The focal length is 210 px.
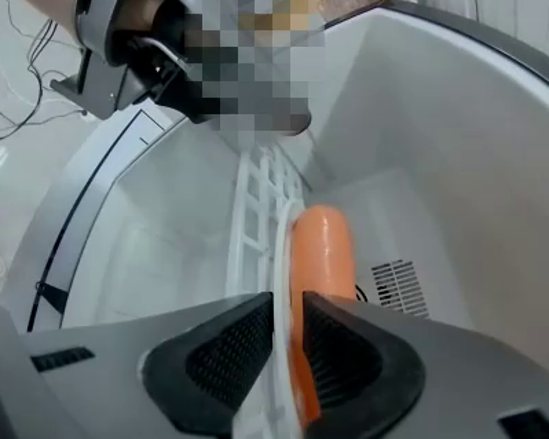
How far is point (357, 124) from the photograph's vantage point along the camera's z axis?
20.8cm

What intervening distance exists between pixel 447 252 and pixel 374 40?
0.738ft

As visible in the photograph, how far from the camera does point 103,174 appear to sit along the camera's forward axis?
31.9cm

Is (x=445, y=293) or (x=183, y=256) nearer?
(x=445, y=293)

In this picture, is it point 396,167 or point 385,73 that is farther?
point 396,167

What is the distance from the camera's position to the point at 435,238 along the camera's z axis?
0.199 metres

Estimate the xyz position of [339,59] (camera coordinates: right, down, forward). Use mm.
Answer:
(58, -144, 151)

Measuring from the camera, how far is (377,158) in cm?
24.6

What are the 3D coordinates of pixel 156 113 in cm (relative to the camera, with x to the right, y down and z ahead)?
(-30.8, -26.2, 45.3)

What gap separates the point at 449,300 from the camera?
0.562 ft

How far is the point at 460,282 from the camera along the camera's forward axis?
168 mm

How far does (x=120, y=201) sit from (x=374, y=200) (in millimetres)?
380

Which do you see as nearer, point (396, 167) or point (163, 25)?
point (163, 25)

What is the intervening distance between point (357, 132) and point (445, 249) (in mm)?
167

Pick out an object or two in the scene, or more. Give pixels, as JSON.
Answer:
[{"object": "white wire shelf", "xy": [256, 201]}, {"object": "plate", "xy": [284, 317]}]

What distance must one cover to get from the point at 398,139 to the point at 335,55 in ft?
0.414

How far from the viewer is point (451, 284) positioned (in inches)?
6.85

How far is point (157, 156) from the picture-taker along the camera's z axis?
237 millimetres
